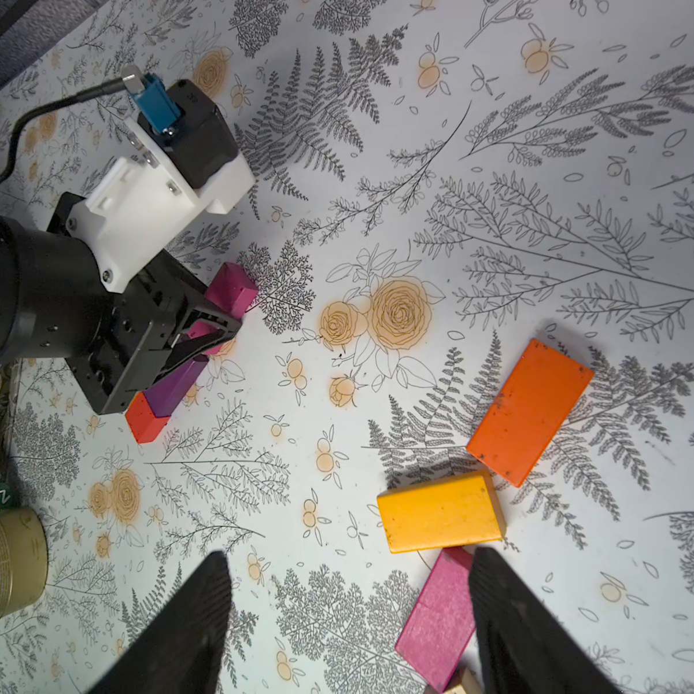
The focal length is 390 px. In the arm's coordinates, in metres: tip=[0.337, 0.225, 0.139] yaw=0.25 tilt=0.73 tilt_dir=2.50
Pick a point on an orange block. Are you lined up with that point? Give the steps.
Orange block: at (547, 381)
Spot straight below the gripper: (461, 478)
Error right in the picture ≈ 0.040 m
Error up in the picture ≈ 0.044 m
Picture right, in the arm's axes = (cos(yaw), sin(yaw)) = (cos(0.25), sin(0.25)) = (0.969, 0.247)
Picture up, in the arm's axes = (-sin(yaw), cos(yaw)) = (-0.247, 0.969)
Move = error right × picture right + error up × picture up = 0.040 × (0.969, 0.247) + 0.044 × (-0.247, 0.969) = (0.028, 0.053) m
New position = tip + move = (0.337, 0.225) + (0.028, 0.053) = (0.365, 0.278) m
Length of the move = √(0.028² + 0.053²) = 0.060 m
Lined up (within 0.02 m)? 0.060 ≥ 0.02, so no
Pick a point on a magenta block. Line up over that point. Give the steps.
Magenta block: at (440, 627)
Spot straight below the gripper: (461, 478)
Error right in the picture ≈ -0.012 m
Error up in the picture ≈ -0.070 m
Picture right, in the arm's axes = (cos(yaw), sin(yaw)) = (cos(0.25), sin(0.25)) = (0.969, 0.247)
Picture up, in the arm's axes = (-sin(yaw), cos(yaw)) = (-0.247, 0.969)
Move = error right × picture right + error up × picture up = -0.012 × (0.969, 0.247) + (-0.070) × (-0.247, 0.969) = (0.006, -0.071) m
New position = tip + move = (0.337, 0.225) + (0.006, -0.071) = (0.343, 0.154) m
Length of the move = √(0.006² + (-0.071)²) = 0.071 m
Lined up to begin with (within 0.02 m)? 0.071 ≥ 0.02, so no
